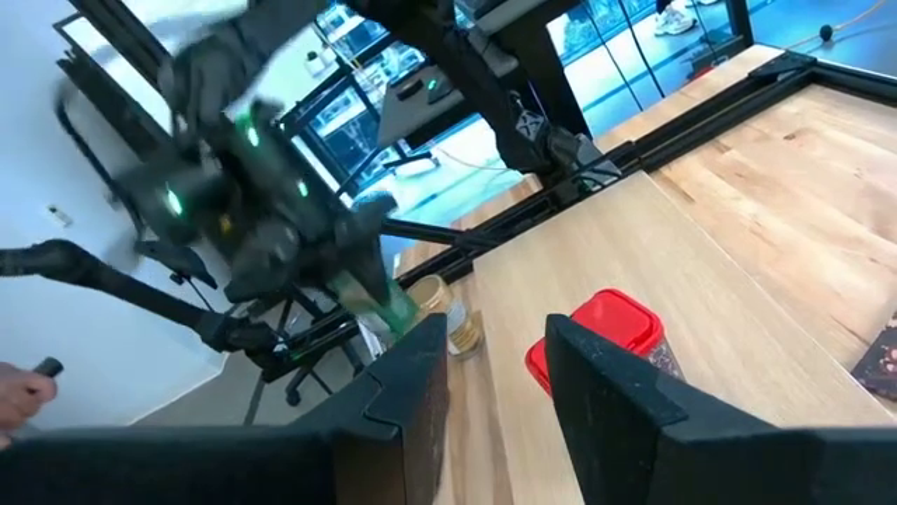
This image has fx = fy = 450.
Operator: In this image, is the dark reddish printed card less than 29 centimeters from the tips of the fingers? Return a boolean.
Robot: False
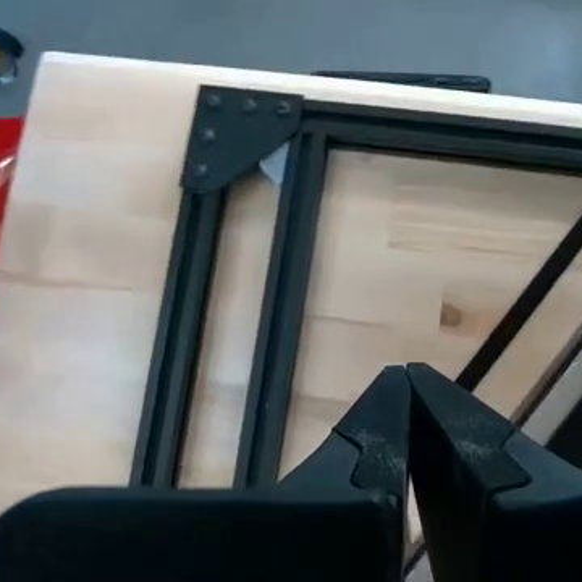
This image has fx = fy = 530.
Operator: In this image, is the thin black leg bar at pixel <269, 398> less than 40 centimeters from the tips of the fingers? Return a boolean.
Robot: True
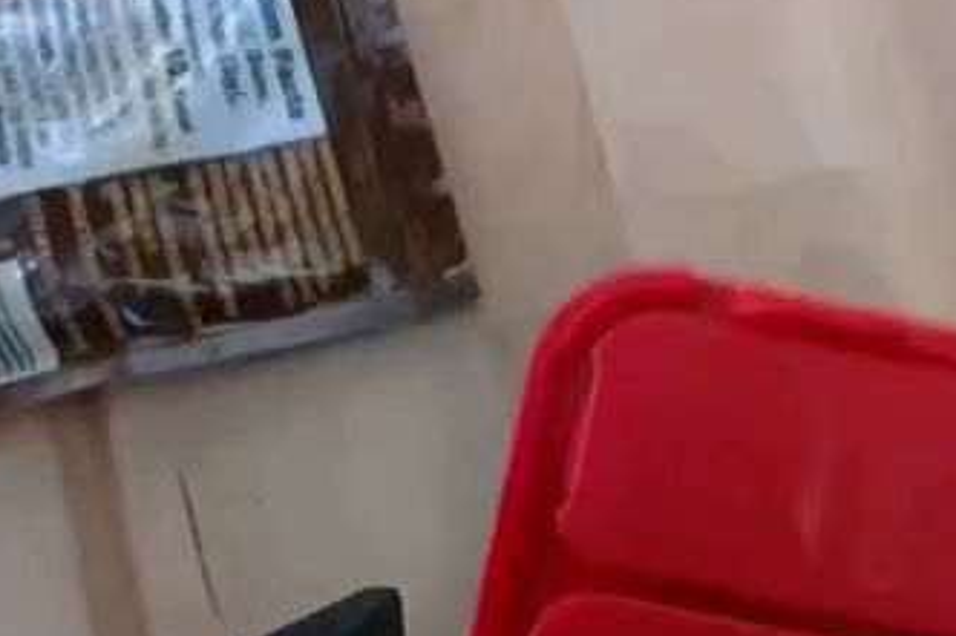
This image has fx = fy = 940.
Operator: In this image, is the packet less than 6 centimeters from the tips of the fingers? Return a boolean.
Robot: False
